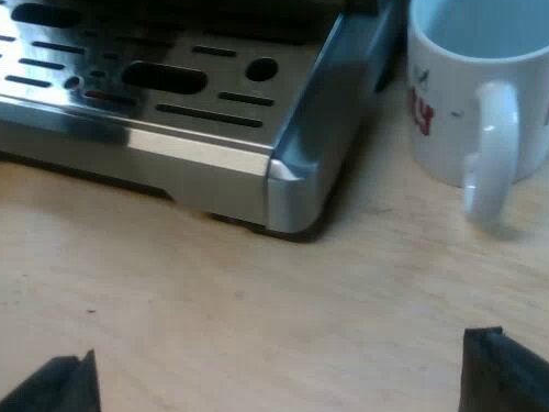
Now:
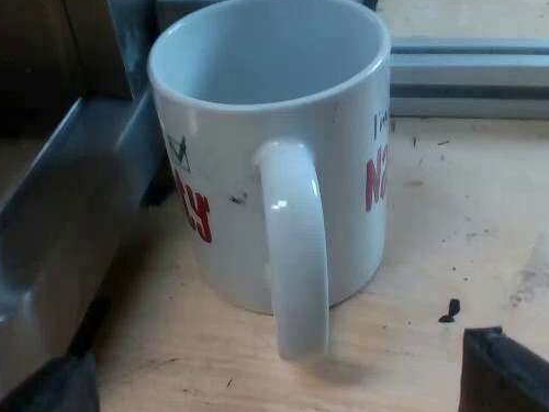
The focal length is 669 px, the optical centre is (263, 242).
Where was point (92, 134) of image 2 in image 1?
[350, 46]
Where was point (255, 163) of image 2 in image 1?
[476, 95]
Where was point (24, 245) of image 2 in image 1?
[312, 129]
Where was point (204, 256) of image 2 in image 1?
[418, 142]
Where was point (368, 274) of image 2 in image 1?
[536, 165]
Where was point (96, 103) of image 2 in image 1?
[352, 19]
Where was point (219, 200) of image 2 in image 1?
[442, 112]
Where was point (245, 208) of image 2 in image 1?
[460, 119]
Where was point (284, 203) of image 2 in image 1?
[493, 128]
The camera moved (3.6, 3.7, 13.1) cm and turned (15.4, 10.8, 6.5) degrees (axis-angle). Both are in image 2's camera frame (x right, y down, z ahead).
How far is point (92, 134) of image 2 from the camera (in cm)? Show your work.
In image 1: (350, 46)
Lens distortion: small
With the camera's turn undone = (350, 46) rotated by (-15.4, -10.8, -6.5) degrees = (210, 231)
Disparity in x = 210 - 92 = 118 px
Pixels from centre = 210 - 263 = -53 px
Depth = (focal length * move right - pixels from centre * move ahead) / disparity = (669 * 3.6 - (-53) * 13.1) / 118 = (2408.4 - (-694.3)) / 118 = 3102.7 / 118 = 26.3 cm
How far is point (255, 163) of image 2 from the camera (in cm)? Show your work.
In image 1: (476, 95)
Lens distortion: small
With the camera's turn undone = (476, 95) rotated by (-15.4, -10.8, -6.5) degrees = (333, 265)
Disparity in y = 265 - 163 = 102 px
Pixels from centre = 265 - 242 = 23 px
Depth = (focal length * move down - pixels from centre * move ahead) / disparity = (669 * 3.7 - 23 * 13.1) / 102 = (2475.3 - 301.3) / 102 = 2174 / 102 = 21.3 cm
